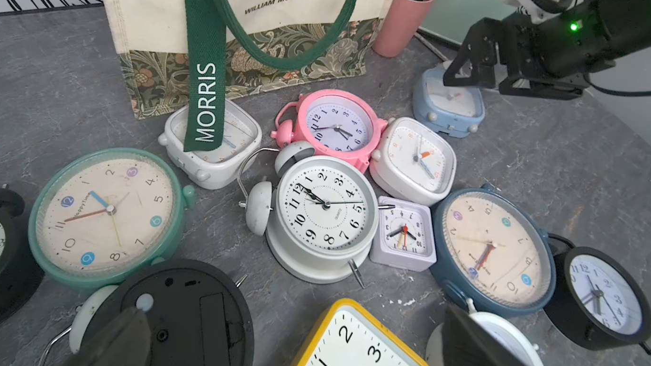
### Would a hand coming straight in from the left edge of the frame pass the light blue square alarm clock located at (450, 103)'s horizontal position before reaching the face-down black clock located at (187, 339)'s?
no

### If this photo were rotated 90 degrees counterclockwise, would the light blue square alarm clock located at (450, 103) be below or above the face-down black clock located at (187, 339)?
above

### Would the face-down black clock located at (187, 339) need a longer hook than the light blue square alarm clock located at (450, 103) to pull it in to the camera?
no

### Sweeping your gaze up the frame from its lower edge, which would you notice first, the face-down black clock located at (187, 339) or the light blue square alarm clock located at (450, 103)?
the face-down black clock

